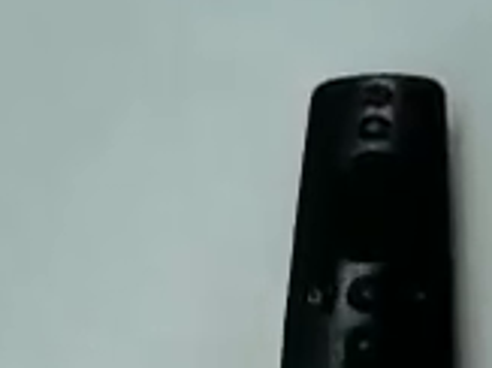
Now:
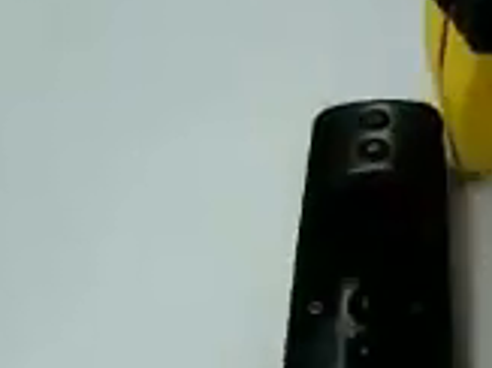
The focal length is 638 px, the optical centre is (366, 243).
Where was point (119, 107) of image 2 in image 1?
[140, 58]
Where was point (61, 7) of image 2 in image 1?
out of view
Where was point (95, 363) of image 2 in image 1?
[99, 322]
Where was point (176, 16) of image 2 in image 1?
out of view
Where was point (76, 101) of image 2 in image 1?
[98, 50]
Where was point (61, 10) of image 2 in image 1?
out of view
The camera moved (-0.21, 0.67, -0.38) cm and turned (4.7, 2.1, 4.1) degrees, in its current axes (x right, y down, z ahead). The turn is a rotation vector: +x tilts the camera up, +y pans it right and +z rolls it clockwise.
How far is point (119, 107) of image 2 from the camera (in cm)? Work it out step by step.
Same point in image 1: (140, 58)
Lens distortion: too large to triangulate
Depth by eye ≈ 20.4 cm
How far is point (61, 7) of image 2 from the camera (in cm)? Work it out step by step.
Same point in image 1: out of view, so can't triangulate
Depth by eye ≈ 24.2 cm
